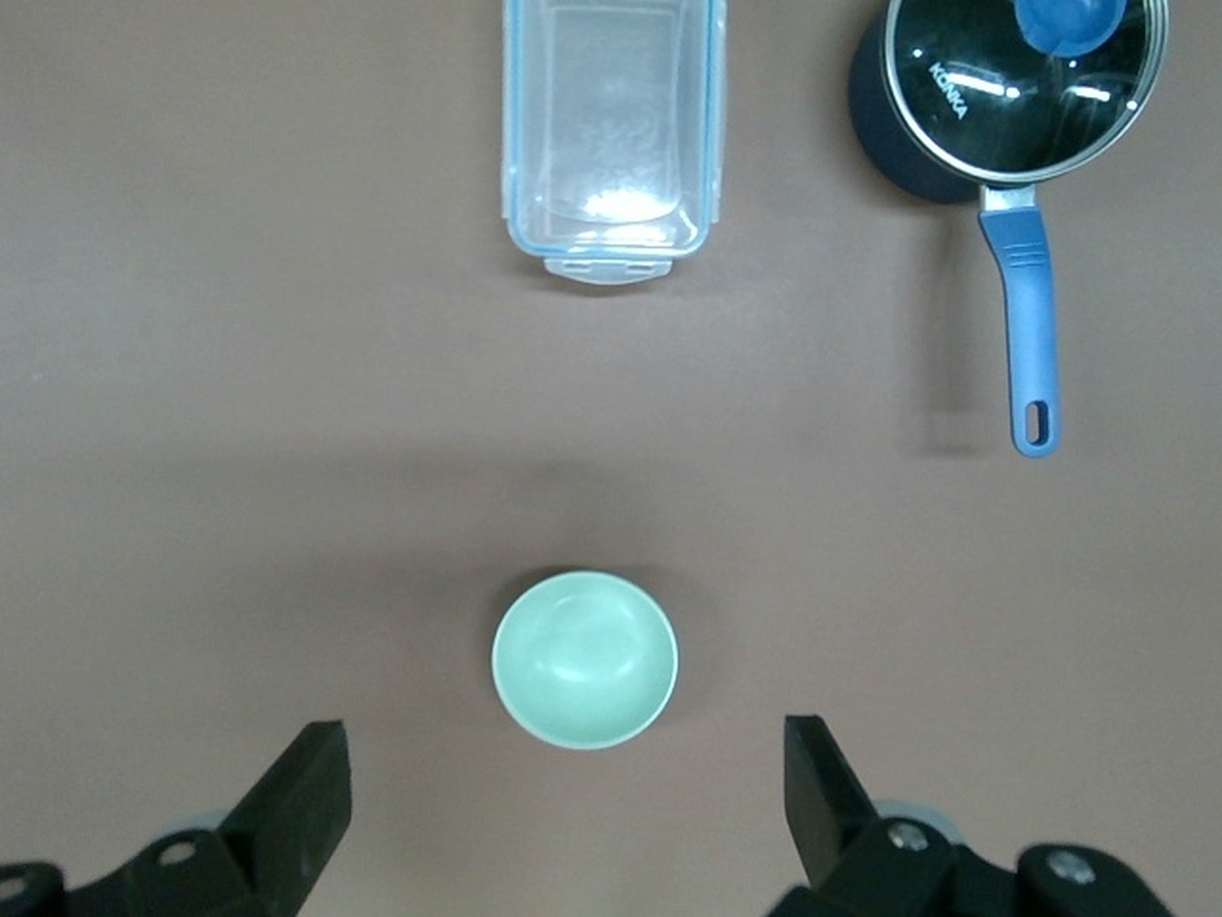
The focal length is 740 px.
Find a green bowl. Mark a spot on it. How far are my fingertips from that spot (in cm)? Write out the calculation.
Where the fingertips would meet: pixel (567, 730), depth ≈ 16.4 cm
Green bowl: pixel (587, 661), depth ≈ 58.1 cm
Ahead = object depth - fingertip depth = 58.1 - 16.4 = 41.7 cm
Right of the fingertips ≈ -1.2 cm
Down from the fingertips ≈ 9.8 cm
Straight-line distance = √(ahead² + right² + down²) = √(41.7² + (-1.2)² + 9.8²) = 42.9 cm
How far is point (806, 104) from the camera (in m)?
0.53
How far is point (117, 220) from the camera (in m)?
0.54
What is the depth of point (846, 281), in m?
0.55
